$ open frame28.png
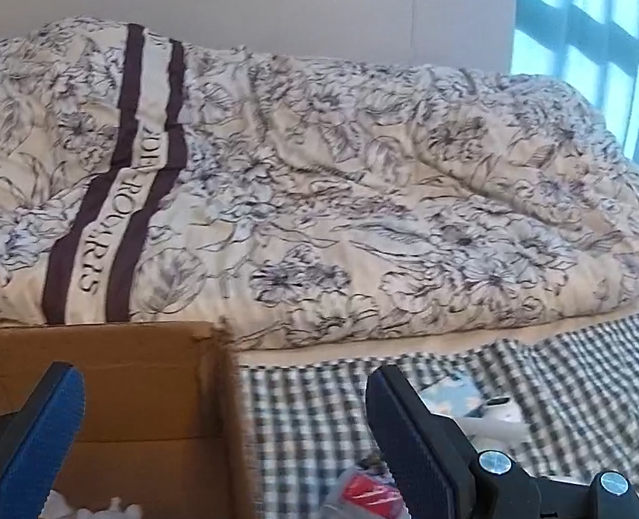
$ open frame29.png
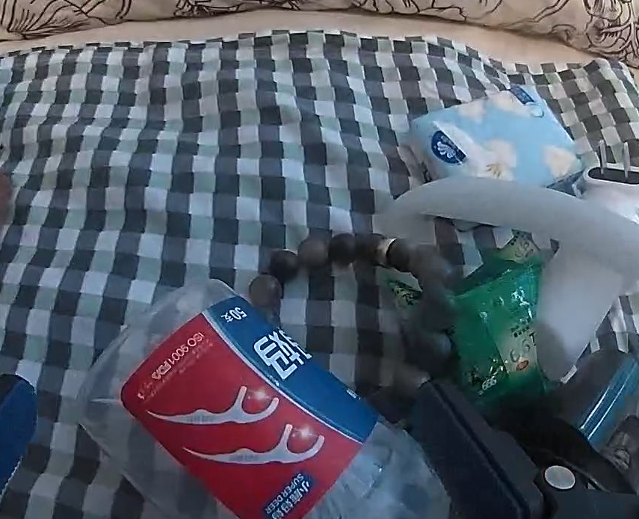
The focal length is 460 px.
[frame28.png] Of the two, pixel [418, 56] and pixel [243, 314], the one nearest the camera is pixel [243, 314].
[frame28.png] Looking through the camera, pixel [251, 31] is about 108.9 cm away.
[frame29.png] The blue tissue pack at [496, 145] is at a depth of 18.6 cm.
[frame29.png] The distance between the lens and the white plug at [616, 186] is 16.8 cm.
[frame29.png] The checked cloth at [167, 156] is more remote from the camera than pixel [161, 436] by 9.9 cm.
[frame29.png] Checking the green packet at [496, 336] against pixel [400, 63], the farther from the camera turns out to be pixel [400, 63].
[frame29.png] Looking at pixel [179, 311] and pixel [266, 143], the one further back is pixel [266, 143].
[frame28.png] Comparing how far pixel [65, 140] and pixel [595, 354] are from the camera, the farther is pixel [65, 140].
